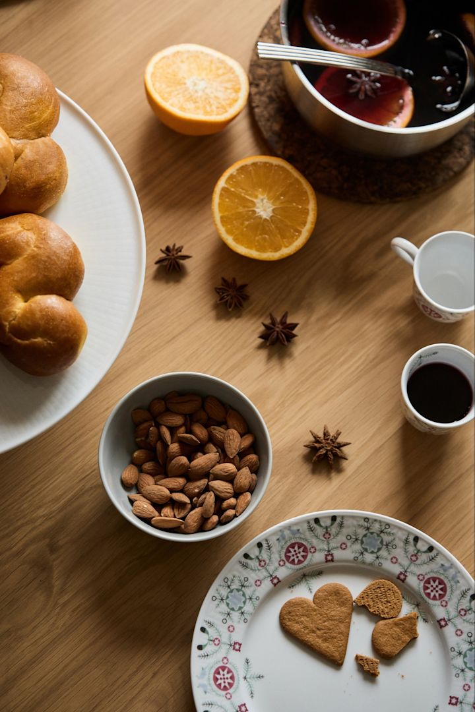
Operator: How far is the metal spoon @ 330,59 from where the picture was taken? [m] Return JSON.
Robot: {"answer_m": 0.735}
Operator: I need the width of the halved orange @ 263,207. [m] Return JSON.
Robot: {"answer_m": 0.074}
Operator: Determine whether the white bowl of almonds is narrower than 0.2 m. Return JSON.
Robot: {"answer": true}
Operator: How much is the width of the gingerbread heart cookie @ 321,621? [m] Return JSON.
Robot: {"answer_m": 0.050}
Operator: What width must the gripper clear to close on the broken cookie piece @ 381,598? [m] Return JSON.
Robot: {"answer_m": 0.030}
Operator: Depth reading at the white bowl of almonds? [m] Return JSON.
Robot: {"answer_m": 0.730}
